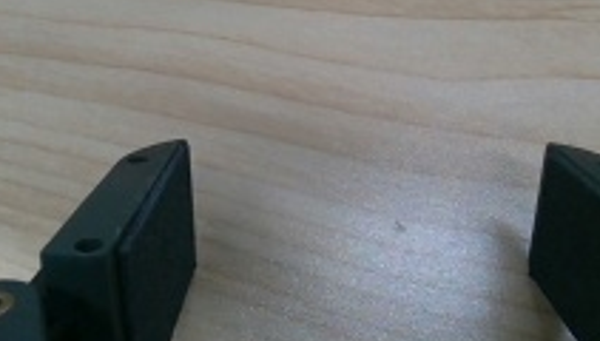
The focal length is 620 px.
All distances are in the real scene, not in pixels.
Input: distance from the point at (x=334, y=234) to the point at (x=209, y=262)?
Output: approx. 2.2 cm
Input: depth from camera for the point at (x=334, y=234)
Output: approx. 10.8 cm
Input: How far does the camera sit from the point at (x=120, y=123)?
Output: approx. 12.0 cm
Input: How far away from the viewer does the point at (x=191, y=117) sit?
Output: approx. 12.1 cm
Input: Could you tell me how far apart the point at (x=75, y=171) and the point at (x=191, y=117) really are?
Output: approx. 2.4 cm
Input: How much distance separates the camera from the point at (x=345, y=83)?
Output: approx. 12.4 cm
